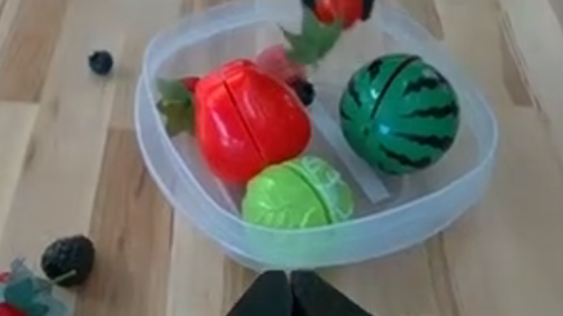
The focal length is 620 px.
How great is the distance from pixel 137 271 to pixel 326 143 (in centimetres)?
13.4

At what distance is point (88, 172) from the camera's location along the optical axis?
1.115ft

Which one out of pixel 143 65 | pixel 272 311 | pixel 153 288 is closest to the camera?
pixel 272 311

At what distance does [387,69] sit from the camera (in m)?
0.32

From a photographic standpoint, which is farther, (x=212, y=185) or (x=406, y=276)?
(x=212, y=185)

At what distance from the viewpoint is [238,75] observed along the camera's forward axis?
321 millimetres

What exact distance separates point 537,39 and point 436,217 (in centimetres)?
21.6

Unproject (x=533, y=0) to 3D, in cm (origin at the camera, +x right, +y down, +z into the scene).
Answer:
(18.9, -11.8, 48.4)

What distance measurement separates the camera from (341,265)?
1.035ft

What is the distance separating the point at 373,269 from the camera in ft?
1.04

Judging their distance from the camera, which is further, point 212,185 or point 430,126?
point 212,185

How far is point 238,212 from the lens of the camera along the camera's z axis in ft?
1.07

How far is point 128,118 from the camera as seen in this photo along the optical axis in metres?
0.37

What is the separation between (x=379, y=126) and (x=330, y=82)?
0.322ft

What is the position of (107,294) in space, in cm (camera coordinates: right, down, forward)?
(-8.5, 6.6, 29.2)

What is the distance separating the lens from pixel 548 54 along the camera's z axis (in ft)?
1.45

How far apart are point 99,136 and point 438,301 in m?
0.21

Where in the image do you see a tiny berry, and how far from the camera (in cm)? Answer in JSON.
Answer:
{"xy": [97, 63], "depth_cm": 39.2}
